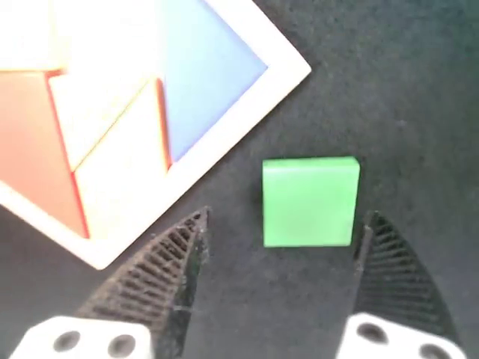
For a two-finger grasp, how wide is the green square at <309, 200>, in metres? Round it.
Somewhere near 0.03 metres.
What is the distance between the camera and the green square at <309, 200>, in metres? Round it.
About 0.13 metres from the camera.
